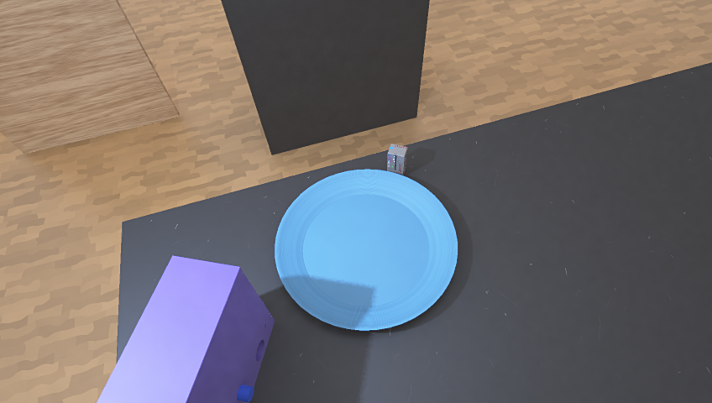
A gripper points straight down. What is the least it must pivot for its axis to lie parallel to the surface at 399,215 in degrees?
Roughly 90 deg

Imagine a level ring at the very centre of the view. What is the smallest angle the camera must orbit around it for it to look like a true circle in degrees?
Roughly 35 deg

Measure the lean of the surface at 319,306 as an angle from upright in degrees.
Roughly 63 deg

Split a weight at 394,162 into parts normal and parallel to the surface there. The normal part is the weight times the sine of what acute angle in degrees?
Roughly 0 deg

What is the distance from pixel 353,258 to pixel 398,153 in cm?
Roughly 17.9cm

